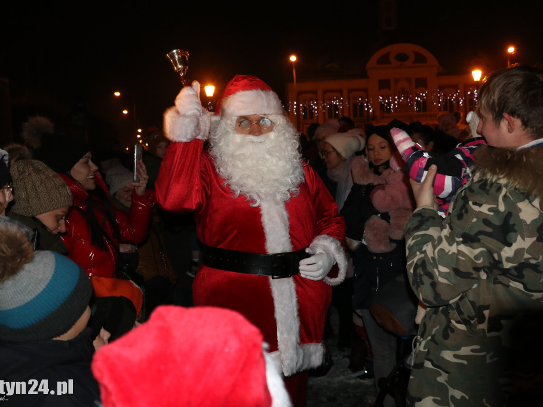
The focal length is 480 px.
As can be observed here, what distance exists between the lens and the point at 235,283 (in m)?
2.95

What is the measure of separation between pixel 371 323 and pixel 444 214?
1742mm

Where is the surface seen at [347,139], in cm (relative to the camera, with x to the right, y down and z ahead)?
(86, -71, 544)

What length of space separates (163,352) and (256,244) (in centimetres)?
200

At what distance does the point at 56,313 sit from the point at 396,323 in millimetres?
2308

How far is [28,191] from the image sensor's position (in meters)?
2.90

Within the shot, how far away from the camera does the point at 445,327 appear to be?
2029 mm

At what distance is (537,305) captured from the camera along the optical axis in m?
1.87

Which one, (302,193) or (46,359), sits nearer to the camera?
(46,359)

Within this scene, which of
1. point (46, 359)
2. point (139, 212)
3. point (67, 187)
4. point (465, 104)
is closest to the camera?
point (46, 359)

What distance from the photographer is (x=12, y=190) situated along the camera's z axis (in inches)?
107

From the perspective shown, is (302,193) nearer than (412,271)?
No

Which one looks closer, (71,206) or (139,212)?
(71,206)

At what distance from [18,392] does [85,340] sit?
28cm

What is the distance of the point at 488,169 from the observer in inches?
72.6

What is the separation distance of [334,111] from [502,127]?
40.8 meters

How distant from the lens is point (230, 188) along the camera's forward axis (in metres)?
3.08

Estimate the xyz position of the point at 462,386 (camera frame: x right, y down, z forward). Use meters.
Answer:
(0.78, 0.75, 1.98)

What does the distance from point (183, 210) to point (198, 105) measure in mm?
667

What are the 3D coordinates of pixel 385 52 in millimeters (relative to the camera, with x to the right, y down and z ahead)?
(10119, -13388, 43042)

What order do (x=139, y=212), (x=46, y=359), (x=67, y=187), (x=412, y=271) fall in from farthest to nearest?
(x=139, y=212) → (x=67, y=187) → (x=412, y=271) → (x=46, y=359)

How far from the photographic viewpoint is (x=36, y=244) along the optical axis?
254 centimetres

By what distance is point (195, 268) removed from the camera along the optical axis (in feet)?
19.2
